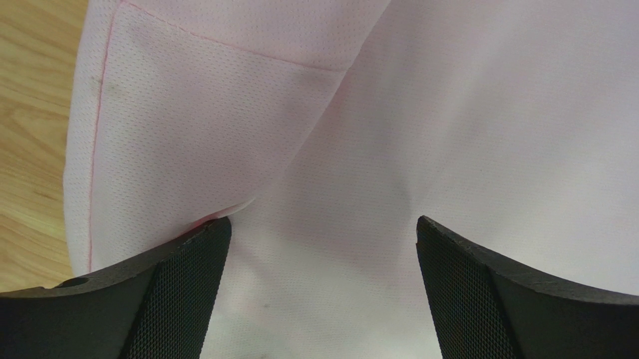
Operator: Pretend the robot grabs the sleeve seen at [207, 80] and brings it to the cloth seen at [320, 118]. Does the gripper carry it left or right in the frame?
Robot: right
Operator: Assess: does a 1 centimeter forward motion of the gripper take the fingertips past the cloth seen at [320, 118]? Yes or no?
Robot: No
